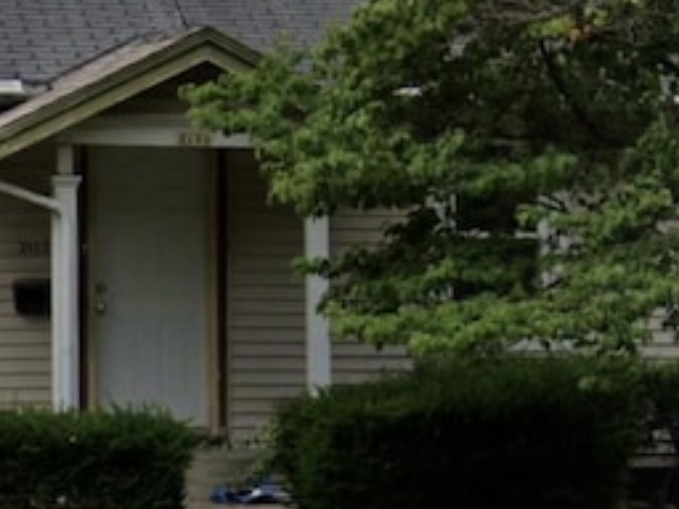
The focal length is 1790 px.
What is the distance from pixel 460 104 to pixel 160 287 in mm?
4149

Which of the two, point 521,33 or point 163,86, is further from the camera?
point 163,86

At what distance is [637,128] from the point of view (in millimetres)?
8430

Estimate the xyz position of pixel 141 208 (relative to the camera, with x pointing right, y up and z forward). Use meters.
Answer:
(-1.35, 0.32, 12.22)

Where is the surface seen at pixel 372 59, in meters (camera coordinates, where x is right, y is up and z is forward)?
(0.15, 0.89, 8.21)

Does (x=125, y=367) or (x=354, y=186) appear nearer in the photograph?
(x=354, y=186)

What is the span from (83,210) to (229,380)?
1.53m

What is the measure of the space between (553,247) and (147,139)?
3603 mm

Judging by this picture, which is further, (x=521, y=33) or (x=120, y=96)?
(x=120, y=96)

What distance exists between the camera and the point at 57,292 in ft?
35.9

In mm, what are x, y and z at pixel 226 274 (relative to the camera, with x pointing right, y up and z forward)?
(-774, -137, 12313)

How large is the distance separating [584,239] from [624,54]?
1.06 m

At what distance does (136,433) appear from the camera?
9.56 metres

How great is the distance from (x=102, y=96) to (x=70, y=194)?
2.08 ft

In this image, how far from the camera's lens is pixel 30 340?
11794mm

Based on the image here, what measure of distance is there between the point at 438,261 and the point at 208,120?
1.33 m

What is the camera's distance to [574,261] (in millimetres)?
7836

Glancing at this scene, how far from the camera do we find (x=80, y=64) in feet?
39.3

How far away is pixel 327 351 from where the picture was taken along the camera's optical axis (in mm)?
11474

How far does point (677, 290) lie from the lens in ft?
23.9

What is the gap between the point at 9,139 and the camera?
35.0ft
